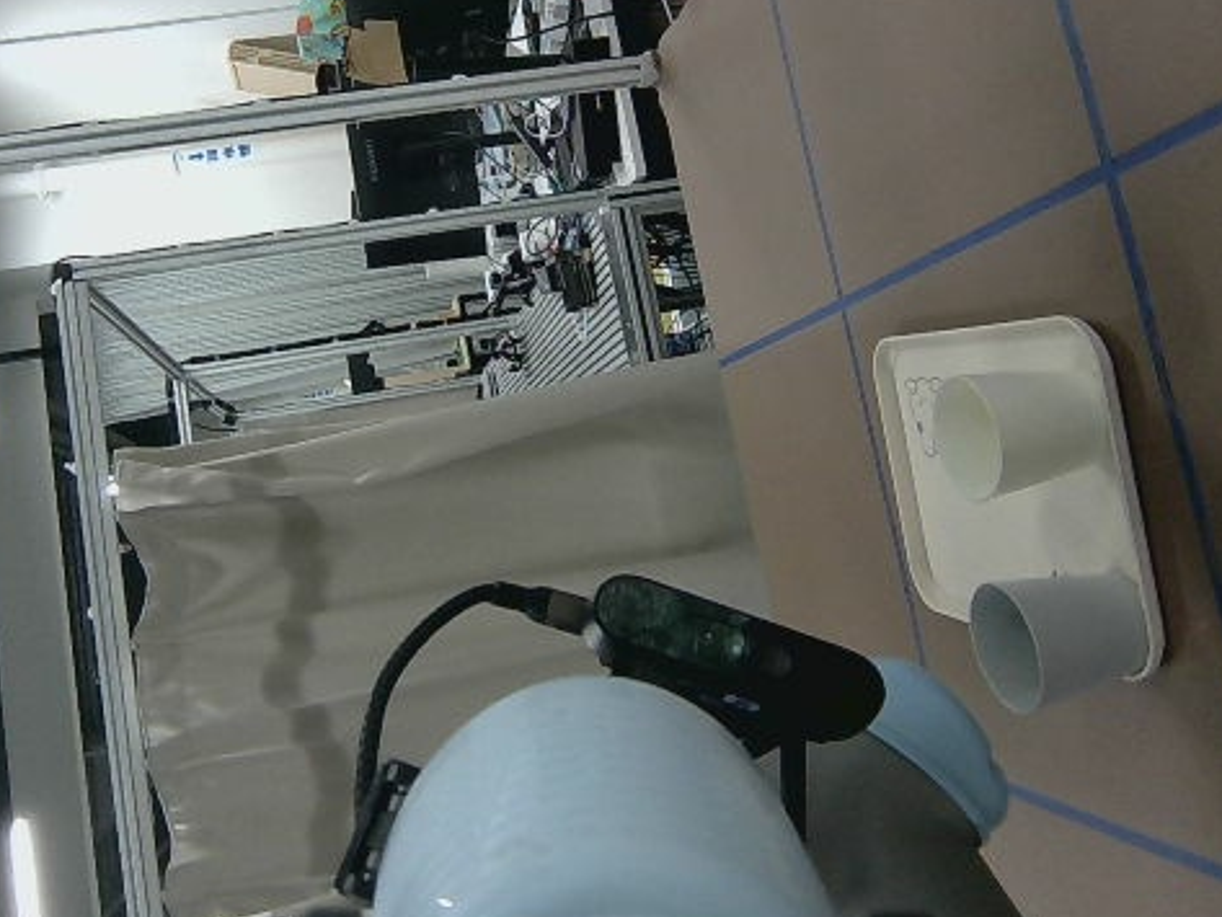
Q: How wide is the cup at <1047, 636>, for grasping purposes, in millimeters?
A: 66 millimeters
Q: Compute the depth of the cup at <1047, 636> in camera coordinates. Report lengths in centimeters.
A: 68.1 centimeters
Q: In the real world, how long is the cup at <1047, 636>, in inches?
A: 3.8 inches
